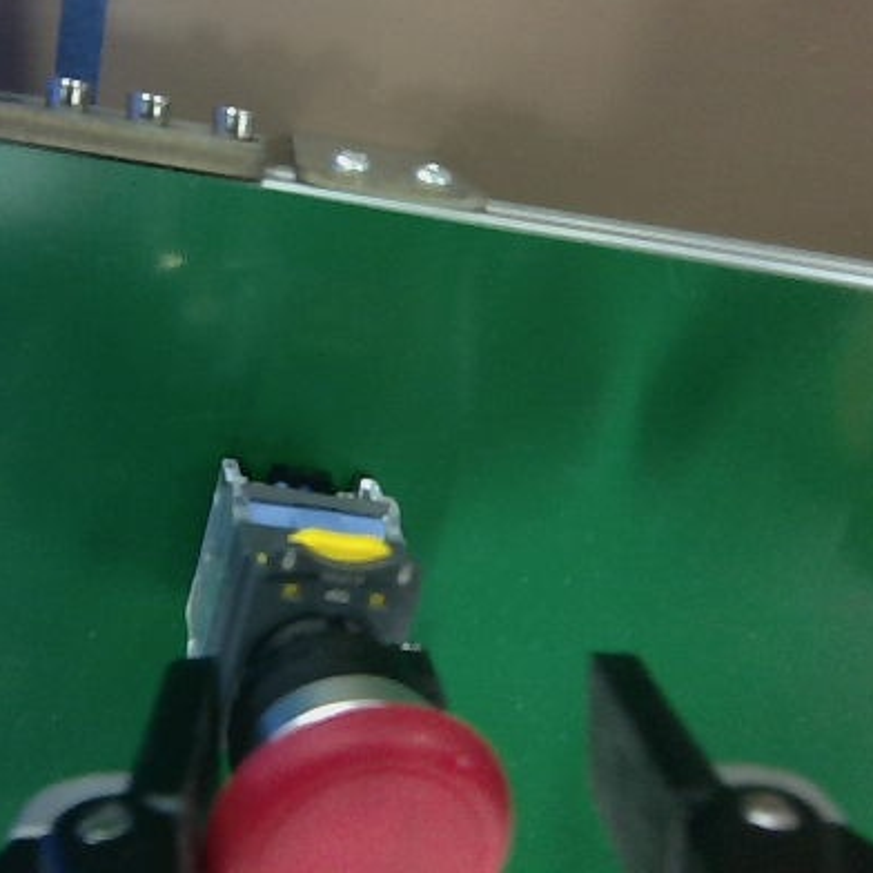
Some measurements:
**Required end-effector translation to the red button? Roughly is fine.**
4 mm left; 2 mm down; 18 mm back

